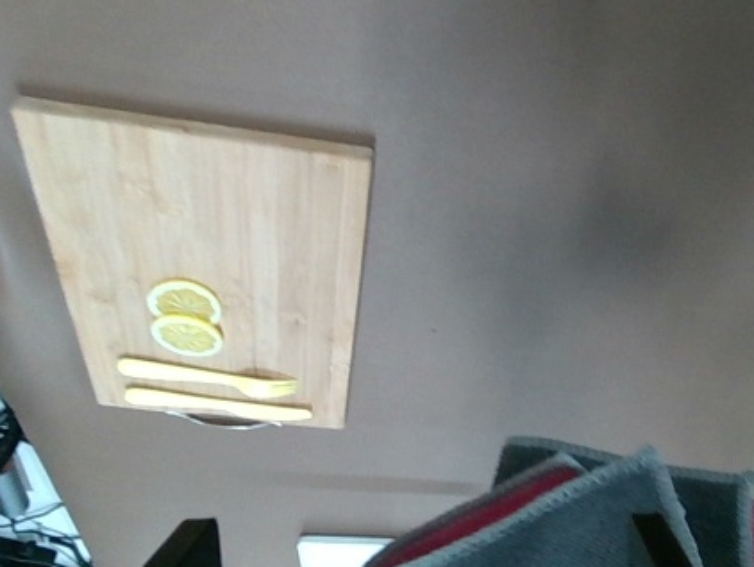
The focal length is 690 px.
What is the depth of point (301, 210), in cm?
50.9
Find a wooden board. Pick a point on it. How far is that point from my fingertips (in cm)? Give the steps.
Where the fingertips would meet: pixel (426, 523), depth ≈ 16.4 cm
Wooden board: pixel (256, 215), depth ≈ 51.2 cm
Ahead = object depth - fingertip depth = 51.2 - 16.4 = 34.8 cm
Right of the fingertips ≈ -14.9 cm
Down from the fingertips ≈ -10.1 cm
Total distance = sqrt(ahead^2 + right^2 + down^2) = sqrt(34.8^2 + (-14.9)^2 + (-10.1)^2) = 39.2 cm
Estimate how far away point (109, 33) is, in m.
0.430
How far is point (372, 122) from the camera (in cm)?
47.5
